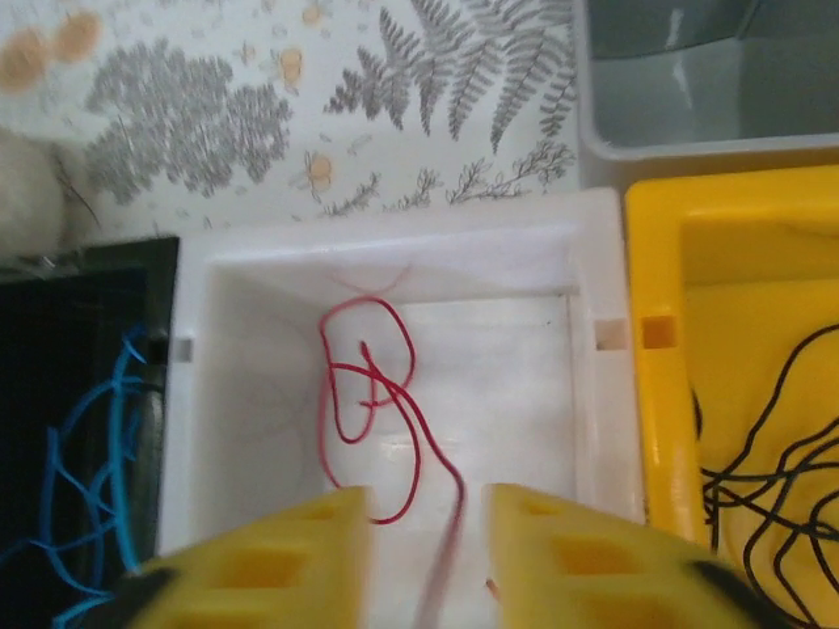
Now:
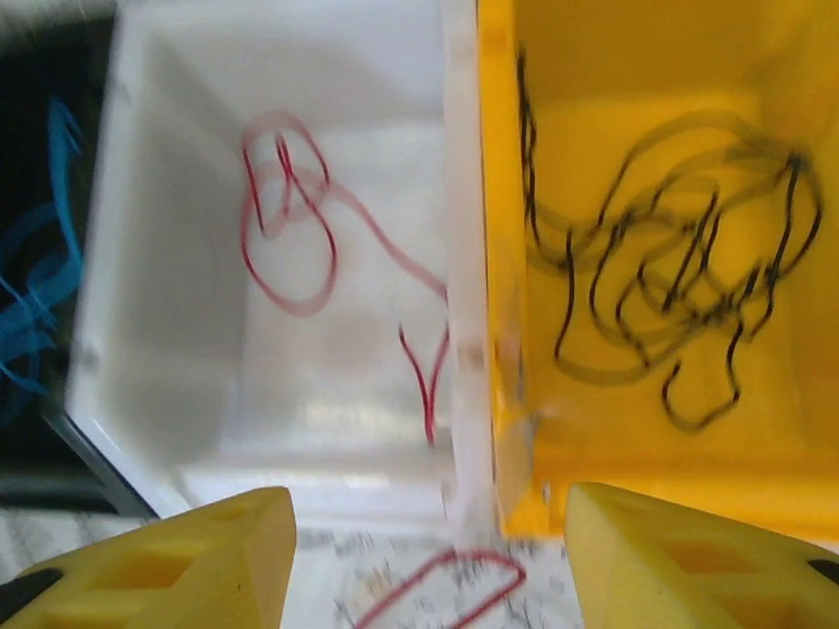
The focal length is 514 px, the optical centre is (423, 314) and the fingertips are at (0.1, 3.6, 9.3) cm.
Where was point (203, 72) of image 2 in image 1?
[279, 288]
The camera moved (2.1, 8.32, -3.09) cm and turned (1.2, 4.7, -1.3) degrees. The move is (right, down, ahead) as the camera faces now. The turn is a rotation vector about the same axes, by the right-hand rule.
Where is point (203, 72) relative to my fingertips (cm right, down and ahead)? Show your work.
Match in image 1: (279, 288)
Lens distortion: small
With the camera's turn undone = (279, 288) rotated by (-1.2, -4.7, 1.3) degrees = (233, 294)
Disparity in y = 294 - 72 = 222 px
Pixels from centre = 294 - 314 = -20 px
Depth = (focal length × move down - pixels from centre × move ahead) / disparity = (514 × 8.32 - (-20) × (-3.09)) / 222 = (4276.48 - 61.8) / 222 = 4214.68 / 222 = 19.0 cm
Right of the camera ≈ -8.2 cm
Down from the camera ≈ -9.1 cm
From the fingertips = (right, down, depth) - fingertips = (-8.2, -9.1, 19.0) - (0.1, 3.6, 9.3) = (-8.3, -12.7, 9.7) cm
Would the fingertips close on that exact spot? no
